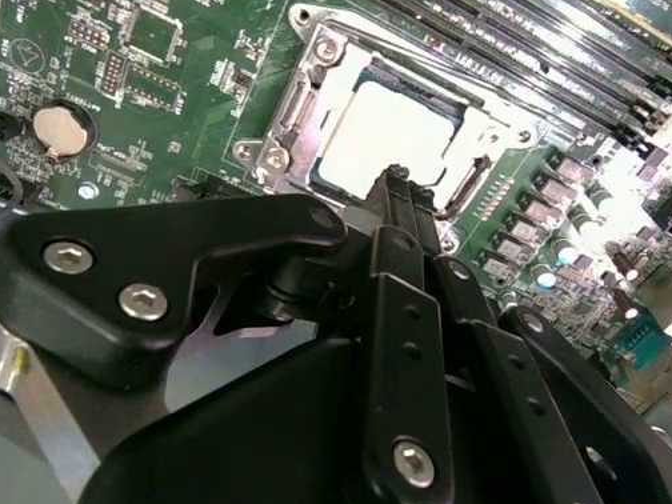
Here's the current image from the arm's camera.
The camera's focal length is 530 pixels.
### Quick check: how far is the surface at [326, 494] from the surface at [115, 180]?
19.0 centimetres

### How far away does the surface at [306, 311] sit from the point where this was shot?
11.1 centimetres

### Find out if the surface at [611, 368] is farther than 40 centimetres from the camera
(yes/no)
no

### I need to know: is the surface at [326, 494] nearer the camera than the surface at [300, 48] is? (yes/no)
yes

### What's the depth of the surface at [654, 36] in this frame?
17.8 centimetres

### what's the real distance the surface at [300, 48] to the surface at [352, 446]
15.7 centimetres

